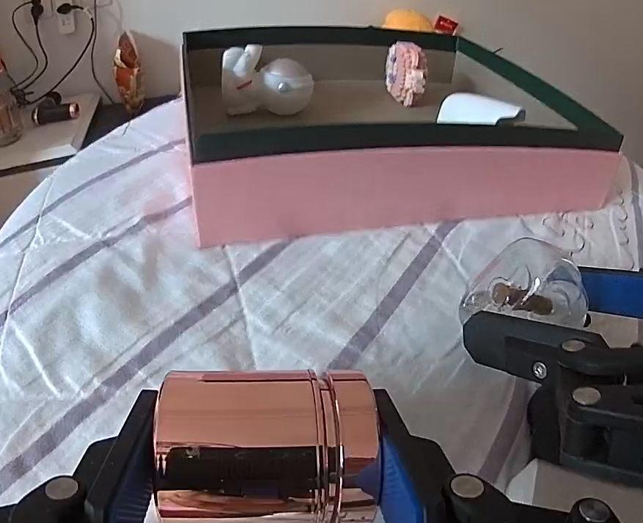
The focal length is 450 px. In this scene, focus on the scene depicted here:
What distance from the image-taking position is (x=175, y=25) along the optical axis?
1.114m

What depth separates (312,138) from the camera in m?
0.201

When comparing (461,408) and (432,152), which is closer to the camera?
(461,408)

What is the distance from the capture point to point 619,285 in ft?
0.525

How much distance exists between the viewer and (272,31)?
372 millimetres

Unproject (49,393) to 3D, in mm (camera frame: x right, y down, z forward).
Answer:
(-100, 49, 141)

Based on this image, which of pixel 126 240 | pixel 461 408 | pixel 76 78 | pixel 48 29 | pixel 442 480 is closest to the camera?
pixel 442 480

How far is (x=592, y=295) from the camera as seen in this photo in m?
0.172

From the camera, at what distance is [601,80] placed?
1643mm

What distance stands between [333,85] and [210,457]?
1.244 ft

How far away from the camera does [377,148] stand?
0.693ft

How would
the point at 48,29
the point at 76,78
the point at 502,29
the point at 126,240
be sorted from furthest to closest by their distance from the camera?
the point at 502,29 > the point at 76,78 > the point at 48,29 > the point at 126,240

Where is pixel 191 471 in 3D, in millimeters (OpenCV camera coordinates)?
(-27, 46, 88)

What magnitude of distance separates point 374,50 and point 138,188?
0.914ft

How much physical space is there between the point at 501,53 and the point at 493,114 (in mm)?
1497

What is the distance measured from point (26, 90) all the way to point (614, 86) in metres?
2.349

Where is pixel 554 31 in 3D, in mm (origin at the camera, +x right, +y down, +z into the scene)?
(948, -900, 1447)

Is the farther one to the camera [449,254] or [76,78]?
[76,78]

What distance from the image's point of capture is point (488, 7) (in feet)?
4.374

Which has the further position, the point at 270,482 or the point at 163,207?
the point at 163,207

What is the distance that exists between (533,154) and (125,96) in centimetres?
114.6

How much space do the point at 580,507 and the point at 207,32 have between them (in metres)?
0.407

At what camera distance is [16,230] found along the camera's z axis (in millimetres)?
216
